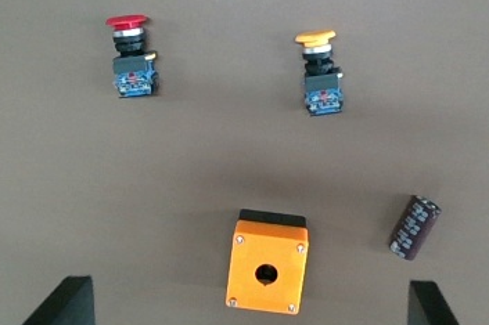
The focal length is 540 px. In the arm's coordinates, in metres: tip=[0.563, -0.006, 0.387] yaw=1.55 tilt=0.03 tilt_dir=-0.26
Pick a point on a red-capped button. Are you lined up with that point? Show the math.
Red-capped button: at (129, 21)
Going straight down, the gripper lands at: (279, 103)
Gap right in the picture: about -0.141 m
Gap up in the picture: about 0.084 m
Picture right, in the arm's axes = (cos(yaw), sin(yaw)) = (cos(1.55), sin(1.55)) = (0.021, 1.000)
Picture up, in the arm's axes = (-sin(yaw), cos(yaw)) = (-1.000, 0.021)
Move = gap right * picture right + gap up * picture up = -0.141 * (0.021, 1.000) + 0.084 * (-1.000, 0.021) = (-0.087, -0.139) m
Goal = tip + move = (0.563, -0.006) + (-0.087, -0.139) = (0.476, -0.145) m
Length of the move = sqrt((-0.087)^2 + (-0.139)^2) = 0.164 m
Lined up (within 0.02 m)? 0.164 >= 0.02, so no
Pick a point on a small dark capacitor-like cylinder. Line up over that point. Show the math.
Small dark capacitor-like cylinder: at (421, 213)
Going straight down, the gripper lands at: (279, 103)
Gap right in the picture: about 0.144 m
Gap up in the picture: about -0.113 m
Picture right, in the arm's axes = (cos(yaw), sin(yaw)) = (cos(1.55), sin(1.55)) = (0.021, 1.000)
Picture up, in the arm's axes = (-sin(yaw), cos(yaw)) = (-1.000, 0.021)
Move = gap right * picture right + gap up * picture up = 0.144 * (0.021, 1.000) + (-0.113) * (-1.000, 0.021) = (0.116, 0.142) m
Goal = tip + move = (0.563, -0.006) + (0.116, 0.142) = (0.679, 0.136) m
Length of the move = sqrt(0.116^2 + 0.142^2) = 0.183 m
Lined up before the move (within 0.02 m)? 0.183 >= 0.02, so no
